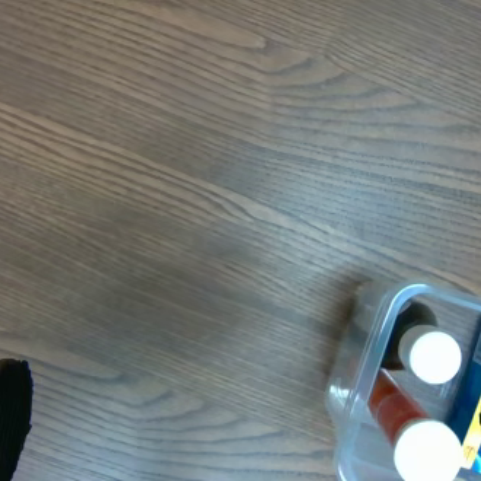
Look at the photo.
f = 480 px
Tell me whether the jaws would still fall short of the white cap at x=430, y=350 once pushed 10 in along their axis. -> no
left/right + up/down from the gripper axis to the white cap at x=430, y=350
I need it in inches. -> 3.8 in right; 4.2 in down
